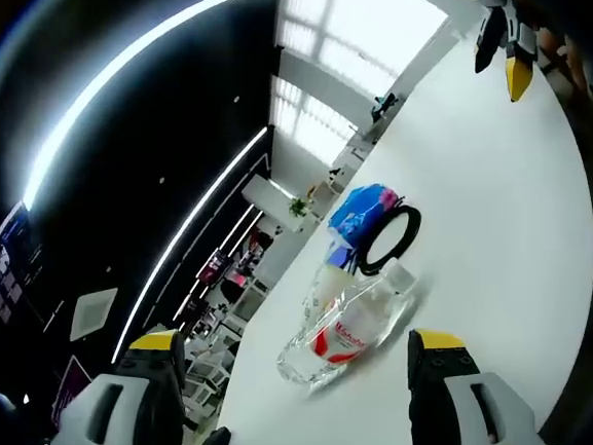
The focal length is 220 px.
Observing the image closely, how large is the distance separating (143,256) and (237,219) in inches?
104.51

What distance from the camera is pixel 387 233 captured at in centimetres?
33.5

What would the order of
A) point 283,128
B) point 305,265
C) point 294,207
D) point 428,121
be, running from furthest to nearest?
point 283,128
point 294,207
point 305,265
point 428,121

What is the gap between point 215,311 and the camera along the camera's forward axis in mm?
3373

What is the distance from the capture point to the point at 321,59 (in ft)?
7.60

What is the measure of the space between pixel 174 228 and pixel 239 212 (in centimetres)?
194.8

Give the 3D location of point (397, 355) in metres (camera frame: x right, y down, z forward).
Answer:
(0.085, 0.112, 0.145)

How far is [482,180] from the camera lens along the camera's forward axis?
0.566 ft

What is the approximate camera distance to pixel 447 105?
426 millimetres

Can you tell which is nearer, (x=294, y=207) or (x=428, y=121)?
(x=428, y=121)

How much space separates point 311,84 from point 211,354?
4286 mm

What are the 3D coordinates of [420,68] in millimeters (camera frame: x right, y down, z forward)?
(1248, -1604, 1529)

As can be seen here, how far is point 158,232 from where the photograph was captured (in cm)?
339.4

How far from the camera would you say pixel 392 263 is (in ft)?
0.59

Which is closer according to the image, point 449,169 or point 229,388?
point 449,169

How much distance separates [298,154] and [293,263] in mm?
4464

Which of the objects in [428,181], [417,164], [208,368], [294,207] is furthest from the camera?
[294,207]

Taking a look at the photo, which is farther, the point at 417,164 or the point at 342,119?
the point at 342,119

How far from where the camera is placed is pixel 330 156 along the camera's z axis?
4489mm

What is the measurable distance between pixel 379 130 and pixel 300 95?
5.599ft

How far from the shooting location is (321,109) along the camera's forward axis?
3.38m

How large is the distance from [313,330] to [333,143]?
166.35 inches

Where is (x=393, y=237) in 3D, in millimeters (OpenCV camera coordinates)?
(146, 22, 306)
